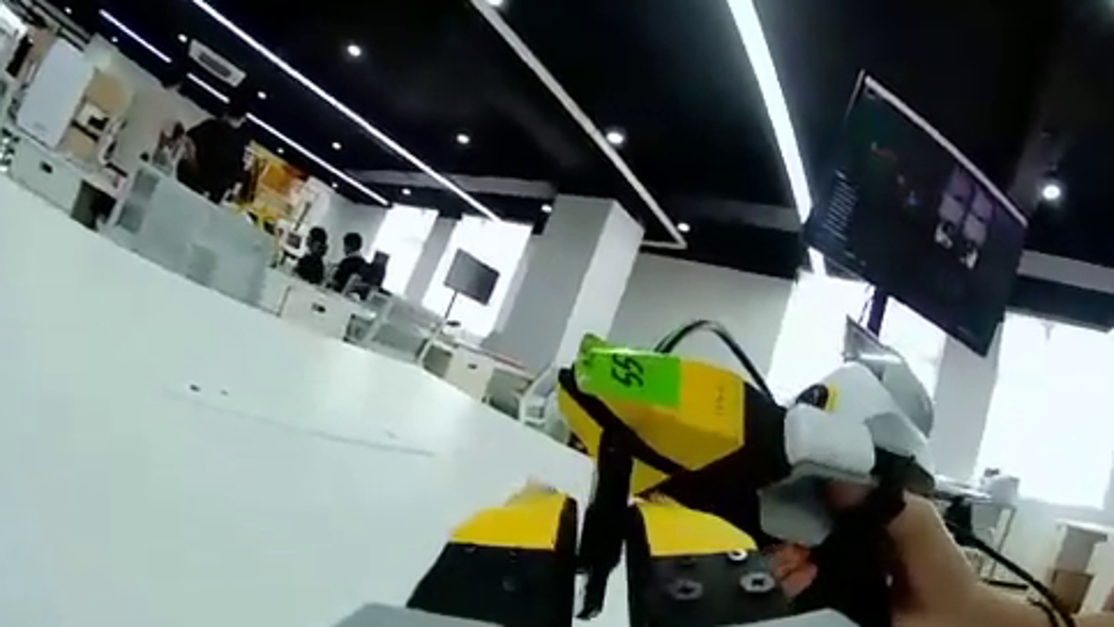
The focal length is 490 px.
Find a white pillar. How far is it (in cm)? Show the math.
Pixel: (582, 261)
Edge pixels: (526, 268), (619, 301)
Size in the image = sqrt((619 - 526)^2 + (301 - 268)^2) = 99 px
Physical size: about 98.1 cm
Depth = focal length * physical size / size in the image = 490 * 98.1 / 99 = 485.5 cm
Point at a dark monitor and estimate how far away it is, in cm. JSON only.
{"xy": [905, 215], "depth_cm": 78.2}
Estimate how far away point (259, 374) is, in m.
0.43
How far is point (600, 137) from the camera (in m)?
3.79
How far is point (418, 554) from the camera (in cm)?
24.6
